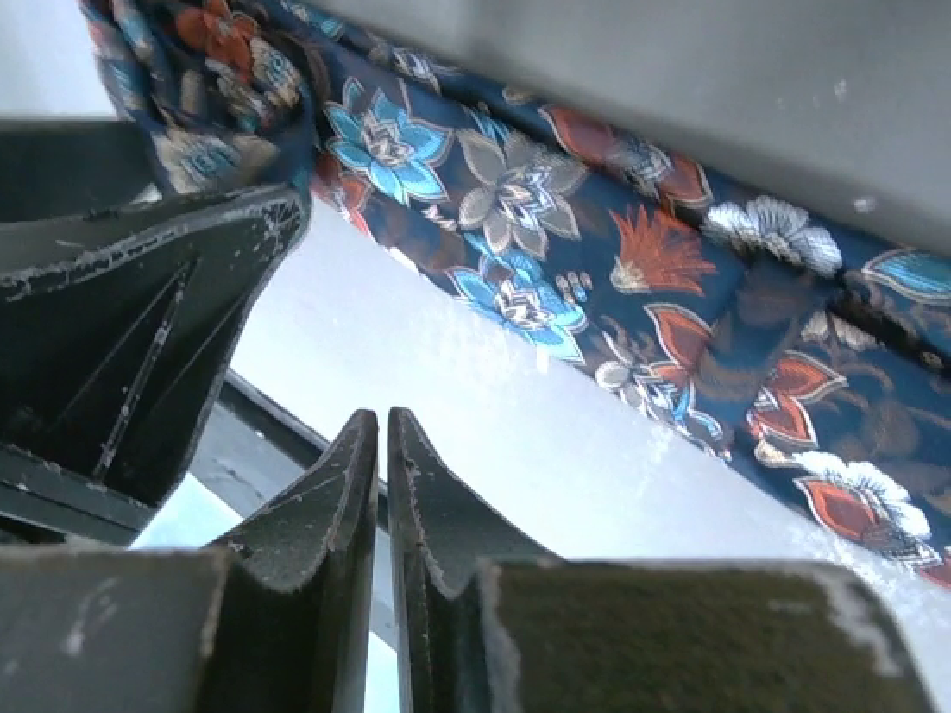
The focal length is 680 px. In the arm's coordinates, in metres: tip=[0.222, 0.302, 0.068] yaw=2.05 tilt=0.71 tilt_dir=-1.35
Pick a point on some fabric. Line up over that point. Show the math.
Fabric: pixel (780, 334)
Spot straight below the gripper: (503, 314)
Error right in the image ~ 0.061 m
Error up in the image ~ 0.031 m, after correcting for the viewing angle (in raw pixels, the point is below the landing spot)
Image right, in the arm's axes = (cos(yaw), sin(yaw)) = (cos(2.05), sin(2.05)) = (-0.461, 0.887)
Image up, in the arm's axes = (-sin(yaw), cos(yaw)) = (-0.887, -0.461)
Move = error right * image right + error up * image up = 0.061 * (-0.461, 0.887) + 0.031 * (-0.887, -0.461) = (-0.056, 0.040) m
Target = tip + move = (0.222, 0.302) + (-0.056, 0.040) = (0.166, 0.342) m
Length of the move = sqrt((-0.056)**2 + 0.040**2) = 0.069 m
Lined up before the move (within 0.02 m)? 0.069 >= 0.02, so no
